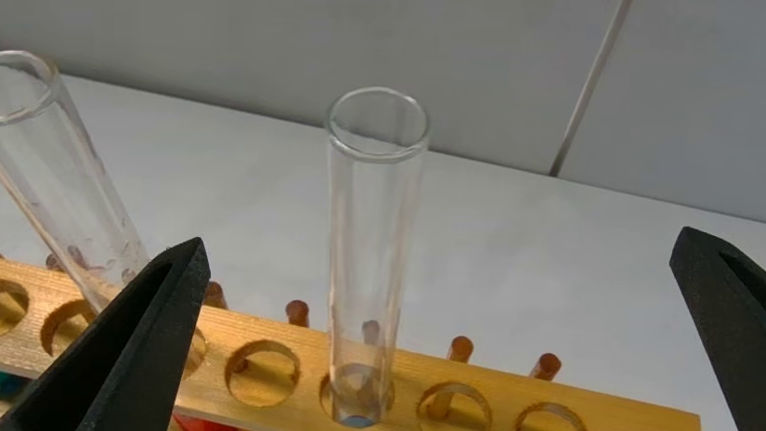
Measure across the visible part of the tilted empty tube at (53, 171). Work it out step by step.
Real size ~ 1.7 cm
Edges: (14, 200), (92, 144)
Size in pixels = sqrt((92 - 14)**2 + (200 - 144)**2) = 96 px
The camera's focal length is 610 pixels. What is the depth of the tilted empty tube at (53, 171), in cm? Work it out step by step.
Distance = focal length * real size / size in pixels = 610 * 1.7 / 96 = 10.8 cm
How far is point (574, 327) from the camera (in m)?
0.30
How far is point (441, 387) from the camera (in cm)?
18.9
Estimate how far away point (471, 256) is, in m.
0.33
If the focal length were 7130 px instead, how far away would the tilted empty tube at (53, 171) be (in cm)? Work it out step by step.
Distance = focal length * real size / size in pixels = 7130 * 1.7 / 96 = 126.3 cm
